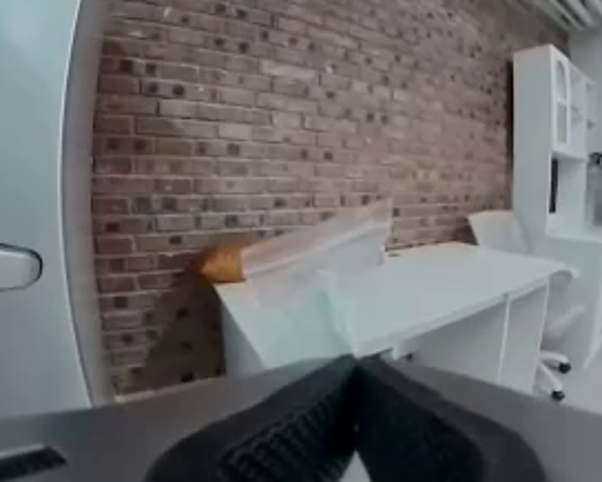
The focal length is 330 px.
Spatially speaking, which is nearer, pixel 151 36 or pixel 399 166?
pixel 151 36

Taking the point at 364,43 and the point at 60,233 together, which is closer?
the point at 60,233

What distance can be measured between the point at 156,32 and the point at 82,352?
914 millimetres

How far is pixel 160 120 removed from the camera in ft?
3.157

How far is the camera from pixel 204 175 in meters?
1.057

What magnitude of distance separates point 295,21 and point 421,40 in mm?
681

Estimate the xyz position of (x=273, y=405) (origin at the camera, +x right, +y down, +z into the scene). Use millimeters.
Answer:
(-8, 44, 87)

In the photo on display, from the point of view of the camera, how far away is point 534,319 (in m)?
1.172

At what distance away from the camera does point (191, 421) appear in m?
0.077

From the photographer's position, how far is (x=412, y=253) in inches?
54.85

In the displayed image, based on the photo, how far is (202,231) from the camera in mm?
1087

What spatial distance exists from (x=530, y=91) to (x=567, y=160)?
795mm

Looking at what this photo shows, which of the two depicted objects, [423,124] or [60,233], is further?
[423,124]

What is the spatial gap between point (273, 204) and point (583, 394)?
1.782 meters

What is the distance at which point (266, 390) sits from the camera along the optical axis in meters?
0.097

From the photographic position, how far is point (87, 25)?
461 mm

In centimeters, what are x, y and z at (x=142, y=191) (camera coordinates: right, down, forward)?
(-48.2, -14.1, 98.1)

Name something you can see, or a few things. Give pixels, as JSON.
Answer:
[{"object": "bag", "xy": [317, 255]}]
